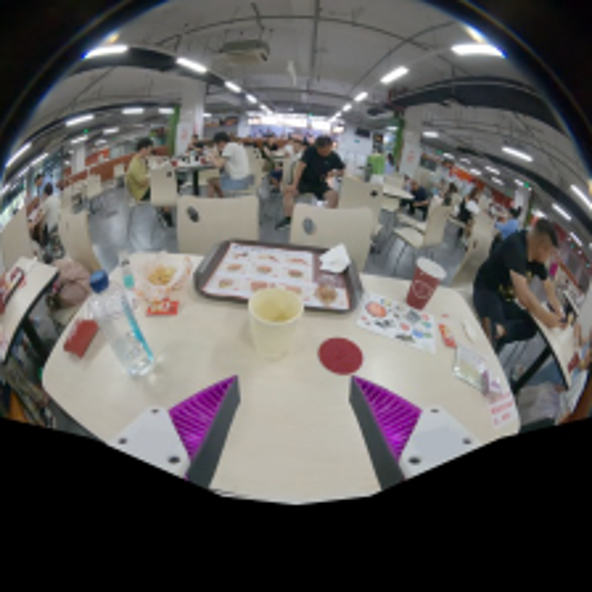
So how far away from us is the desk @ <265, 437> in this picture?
0.30 metres
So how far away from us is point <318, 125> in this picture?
5.75 metres
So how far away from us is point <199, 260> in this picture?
0.65 metres
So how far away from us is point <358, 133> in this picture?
5.80 metres
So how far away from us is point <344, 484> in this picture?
0.24 metres
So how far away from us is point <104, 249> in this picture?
2.15 metres
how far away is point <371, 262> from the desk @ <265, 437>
2.38 metres
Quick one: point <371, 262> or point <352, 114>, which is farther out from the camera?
point <352, 114>
